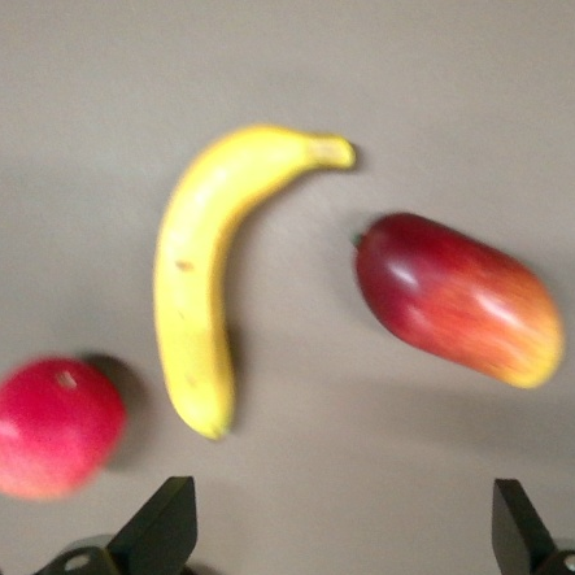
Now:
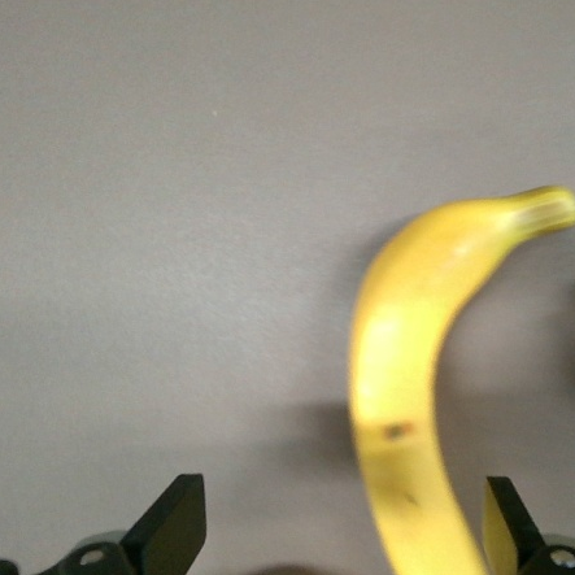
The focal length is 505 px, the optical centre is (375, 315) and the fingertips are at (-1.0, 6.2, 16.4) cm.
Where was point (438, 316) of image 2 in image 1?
[234, 199]
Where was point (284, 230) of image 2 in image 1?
[163, 113]
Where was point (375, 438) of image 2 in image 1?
[168, 268]
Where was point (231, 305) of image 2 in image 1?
[114, 160]
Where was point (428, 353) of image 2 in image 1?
[220, 223]
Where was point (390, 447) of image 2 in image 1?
[176, 276]
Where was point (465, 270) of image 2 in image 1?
[259, 174]
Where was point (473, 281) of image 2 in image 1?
[264, 183]
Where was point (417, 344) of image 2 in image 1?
[213, 214]
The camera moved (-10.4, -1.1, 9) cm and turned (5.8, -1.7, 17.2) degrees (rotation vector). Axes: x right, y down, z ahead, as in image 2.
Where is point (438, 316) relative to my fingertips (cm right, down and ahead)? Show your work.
In image 1: (234, 199)
Lens distortion: small
Without the rotation = (234, 199) rotated by (-5.8, 1.7, -17.2) degrees = (232, 295)
Disparity in x = 232 - 438 = -206 px
Pixels from centre = 232 - 375 = -143 px
Depth = (focal length * move right - pixels from centre * move ahead) / disparity = (505 * (-10.4) - (-143) * 9) / (-206) = (-5252 - (-1287)) / (-206) = -3965 / (-206) = 19.2 cm
Right of the camera = (x - centre x) * depth / focal length = (438 - 375) * 19.2 / 505 = 2.4 cm
Down from the camera = (y - centre y) * depth / focal length = (316 - 315) * 19.2 / 505 = 0.0 cm
From the fingertips = (right, down, depth) - fingertips = (2.4, 0.0, 19.2) - (-1.0, 6.2, 16.4) = (3.4, -6.2, 2.8) cm
Between the fingers? no
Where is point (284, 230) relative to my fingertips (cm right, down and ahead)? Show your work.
In image 1: (163, 113)
Lens distortion: small
Without the rotation = (163, 113) rotated by (-5.8, 1.7, -17.2) degrees = (145, 237)
Disparity in x = 145 - 284 = -139 px
Pixels from centre = 145 - 375 = -230 px
Depth = (focal length * move right - pixels from centre * move ahead) / disparity = (505 * (-10.4) - (-230) * 9) / (-139) = (-5252 - (-2070)) / (-139) = -3182 / (-139) = 22.9 cm
Right of the camera = (x - centre x) * depth / focal length = (284 - 375) * 22.9 / 505 = -4.1 cm
Down from the camera = (y - centre y) * depth / focal length = (230 - 315) * 22.9 / 505 = -3.9 cm
From the fingertips = (right, down, depth) - fingertips = (-4.1, -3.9, 22.9) - (-1.0, 6.2, 16.4) = (-3.1, -10.1, 6.5) cm
Between the fingers? no
